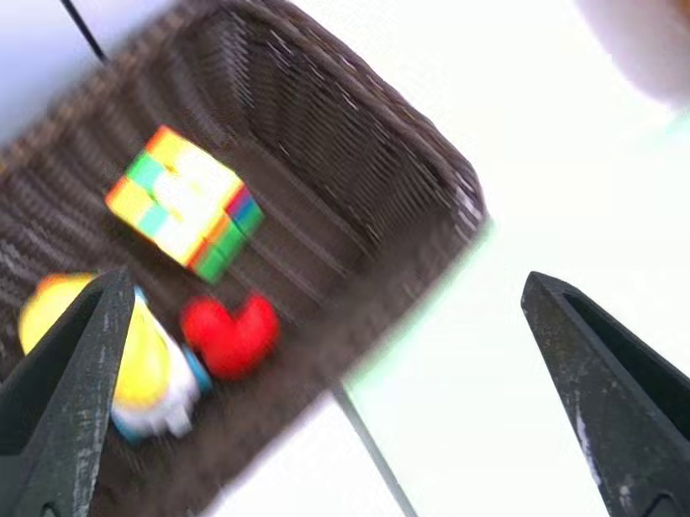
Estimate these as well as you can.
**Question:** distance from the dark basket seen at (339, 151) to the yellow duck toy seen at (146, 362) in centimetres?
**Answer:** 16.0

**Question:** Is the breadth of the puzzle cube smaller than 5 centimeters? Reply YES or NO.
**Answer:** NO

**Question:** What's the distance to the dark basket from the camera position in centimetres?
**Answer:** 31.2

